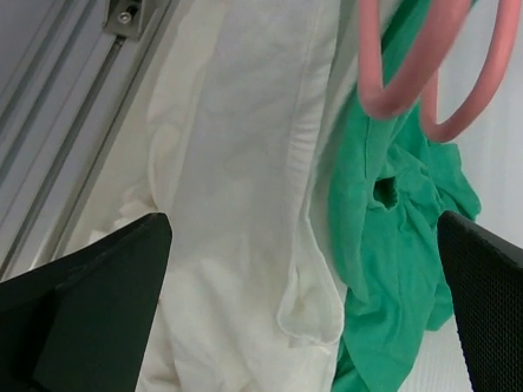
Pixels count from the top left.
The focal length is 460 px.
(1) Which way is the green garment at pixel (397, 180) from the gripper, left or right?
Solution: Right
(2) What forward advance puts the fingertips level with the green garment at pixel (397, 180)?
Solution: About 12.2cm
